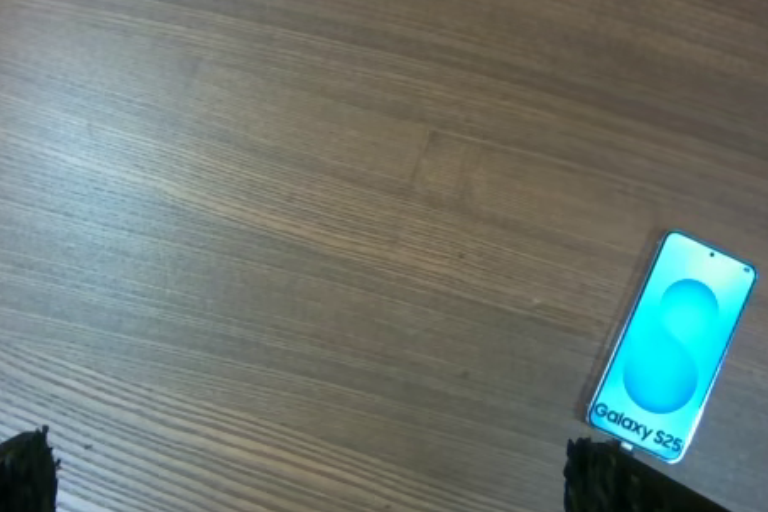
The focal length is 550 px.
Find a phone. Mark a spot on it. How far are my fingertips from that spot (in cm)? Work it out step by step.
Where the fingertips would meet: at (316, 467), depth ≈ 9.5 cm
Phone: at (676, 337), depth ≈ 37.2 cm
Forward = object depth - fingertip depth = 37.2 - 9.5 = 27.7 cm
Right of the fingertips ≈ 24.3 cm
Down from the fingertips ≈ 1.0 cm
Distance = √(forward² + right² + down²) = √(27.7² + 24.3² + 1.0²) = 36.9 cm
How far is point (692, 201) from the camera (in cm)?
38.2
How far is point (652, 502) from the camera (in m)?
0.076
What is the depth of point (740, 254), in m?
0.382
